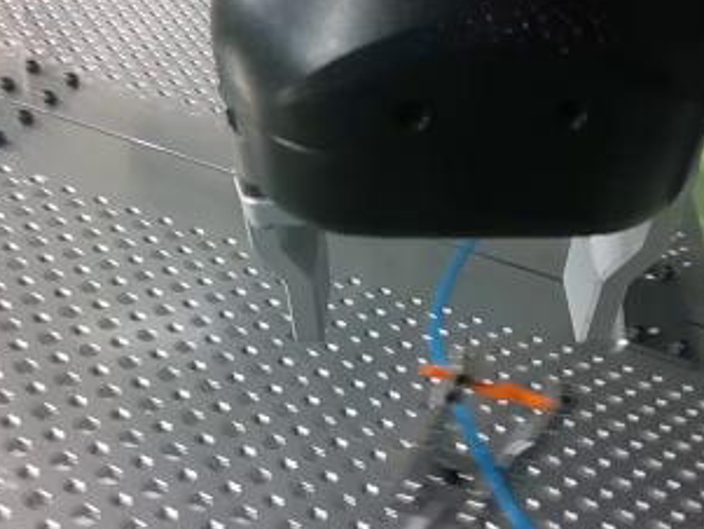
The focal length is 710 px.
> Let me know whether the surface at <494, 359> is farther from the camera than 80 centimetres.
No.
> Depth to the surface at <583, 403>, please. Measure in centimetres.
Roughly 40.3 centimetres.
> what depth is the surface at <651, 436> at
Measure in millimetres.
Roughly 398 millimetres.
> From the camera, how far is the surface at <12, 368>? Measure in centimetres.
Roughly 33.9 centimetres.
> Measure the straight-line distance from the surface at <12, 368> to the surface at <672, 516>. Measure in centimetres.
Roughly 33.3 centimetres.
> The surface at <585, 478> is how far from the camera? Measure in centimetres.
Roughly 36.2 centimetres.
